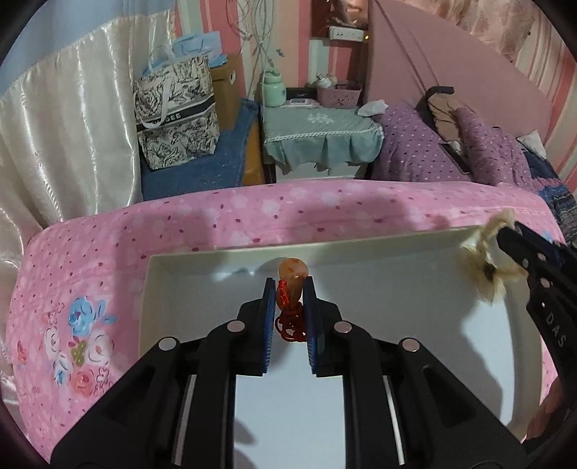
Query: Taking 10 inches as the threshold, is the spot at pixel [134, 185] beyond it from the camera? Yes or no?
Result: Yes.
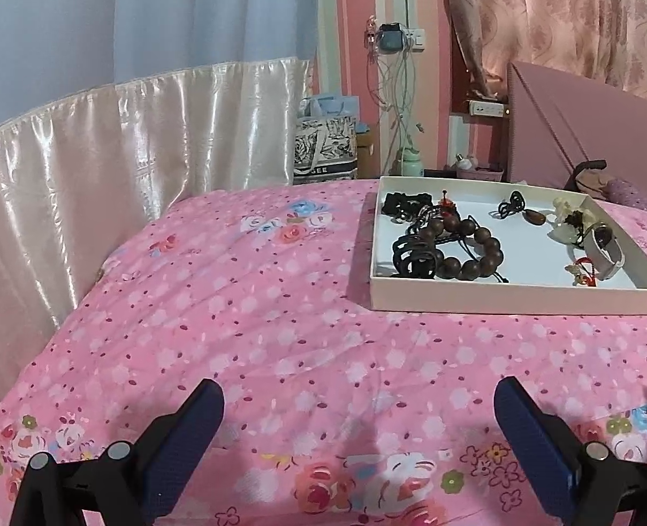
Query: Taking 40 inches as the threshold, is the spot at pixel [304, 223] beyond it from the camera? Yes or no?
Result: No.
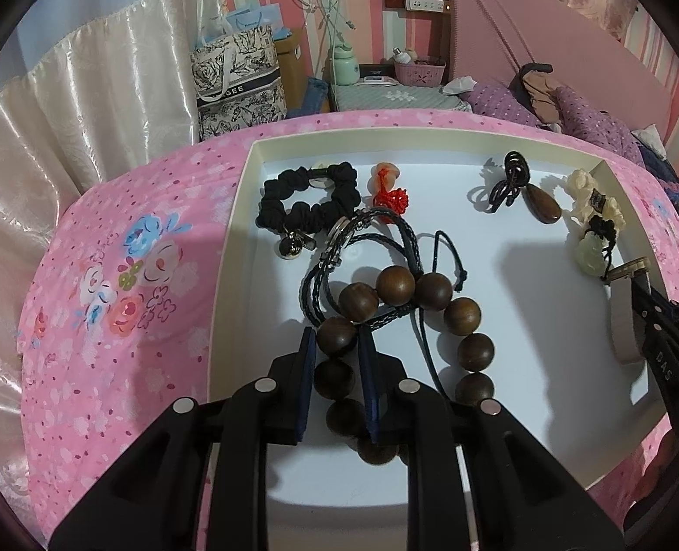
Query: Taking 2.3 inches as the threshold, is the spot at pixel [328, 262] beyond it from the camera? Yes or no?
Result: Yes.
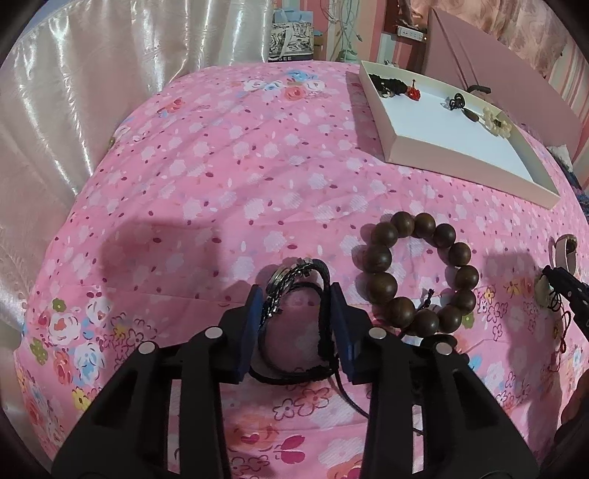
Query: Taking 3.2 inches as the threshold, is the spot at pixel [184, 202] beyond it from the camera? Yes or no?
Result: Yes.
